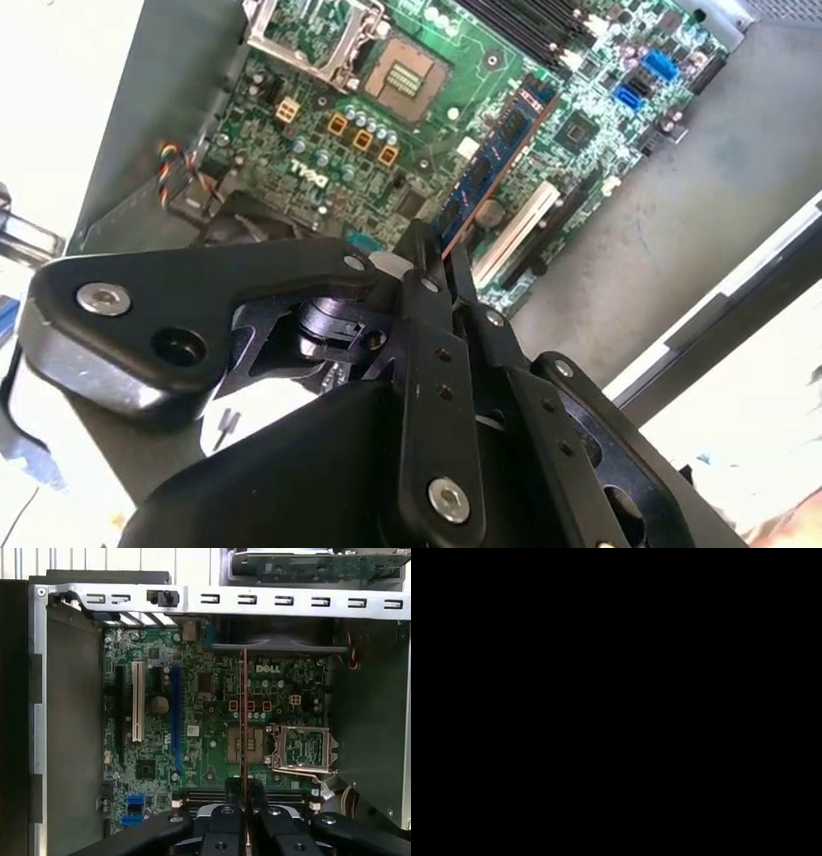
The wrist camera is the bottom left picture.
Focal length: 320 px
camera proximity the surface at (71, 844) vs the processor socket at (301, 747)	the surface at (71, 844)
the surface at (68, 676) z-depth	28.7 centimetres
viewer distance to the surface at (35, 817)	21.0 centimetres
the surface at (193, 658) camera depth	34.9 centimetres
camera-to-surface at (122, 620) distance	33.4 centimetres
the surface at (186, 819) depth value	11.1 centimetres
